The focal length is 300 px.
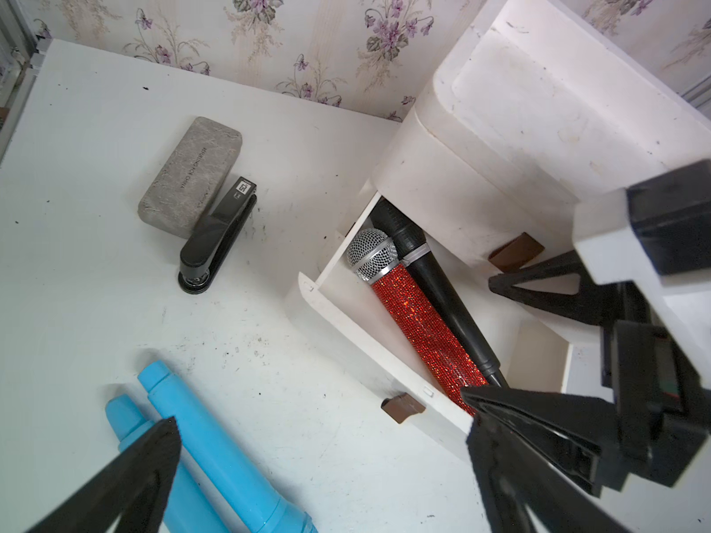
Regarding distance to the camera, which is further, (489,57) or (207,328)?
(207,328)

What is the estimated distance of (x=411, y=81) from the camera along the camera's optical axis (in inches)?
21.34

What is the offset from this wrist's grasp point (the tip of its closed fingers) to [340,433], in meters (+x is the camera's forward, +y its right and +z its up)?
(0.247, -0.009, -0.129)

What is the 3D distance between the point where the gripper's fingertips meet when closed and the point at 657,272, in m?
0.149

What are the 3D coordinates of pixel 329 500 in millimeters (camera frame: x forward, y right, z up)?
(314, -29, -229)

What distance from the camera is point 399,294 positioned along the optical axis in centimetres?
31.9

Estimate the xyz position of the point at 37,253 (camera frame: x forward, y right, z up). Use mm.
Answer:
(283, -335, 13)

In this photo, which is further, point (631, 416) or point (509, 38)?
point (509, 38)

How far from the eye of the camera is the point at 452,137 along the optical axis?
22.8 centimetres

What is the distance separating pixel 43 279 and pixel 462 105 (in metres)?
0.418

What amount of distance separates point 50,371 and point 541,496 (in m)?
0.381

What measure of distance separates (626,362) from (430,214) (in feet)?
0.517

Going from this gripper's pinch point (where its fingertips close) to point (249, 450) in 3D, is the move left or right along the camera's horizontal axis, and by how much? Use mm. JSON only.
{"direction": "left", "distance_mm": 101}

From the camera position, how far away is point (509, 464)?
8.1 centimetres

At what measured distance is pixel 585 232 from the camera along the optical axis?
15.5cm

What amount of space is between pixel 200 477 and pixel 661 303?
0.353 metres

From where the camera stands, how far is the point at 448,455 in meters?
0.383

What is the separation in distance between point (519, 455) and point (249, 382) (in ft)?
0.987

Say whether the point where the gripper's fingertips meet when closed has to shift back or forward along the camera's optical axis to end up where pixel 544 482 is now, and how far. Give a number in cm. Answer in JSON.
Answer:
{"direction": "back", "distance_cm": 2.4}

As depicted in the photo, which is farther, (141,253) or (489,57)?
(141,253)

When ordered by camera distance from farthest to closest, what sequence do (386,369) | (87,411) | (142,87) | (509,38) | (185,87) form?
1. (185,87)
2. (142,87)
3. (509,38)
4. (87,411)
5. (386,369)

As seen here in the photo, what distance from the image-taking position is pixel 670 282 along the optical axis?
13.3cm

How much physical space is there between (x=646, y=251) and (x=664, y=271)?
0.40 inches

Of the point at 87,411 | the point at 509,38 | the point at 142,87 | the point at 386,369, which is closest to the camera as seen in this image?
the point at 386,369

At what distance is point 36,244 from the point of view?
28.6 centimetres

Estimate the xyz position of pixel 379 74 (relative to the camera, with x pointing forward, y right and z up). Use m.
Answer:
(0.525, 0.040, 0.314)

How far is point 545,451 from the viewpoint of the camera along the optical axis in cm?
17.6
